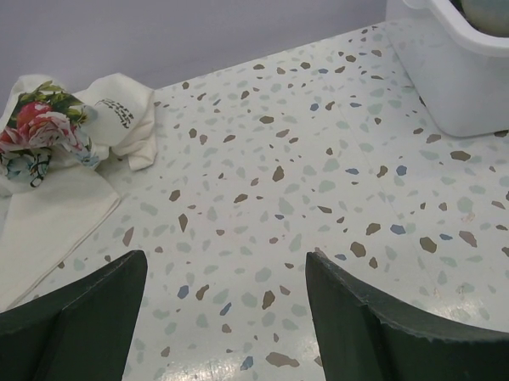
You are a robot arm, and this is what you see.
Say whether the white plastic bin at (455, 64) is less than 16 centimeters from the pincer tips. Write 1 for yes and 0 for no.
0
Measure the sideways offset of the cloth at (38, 157) from the jaws. In cm, please. Roughly is fine.
left by 26
what's the forward distance to the cloth at (38, 157) from the fingertips along the approach axis
In cm, please. Roughly is fine.
26
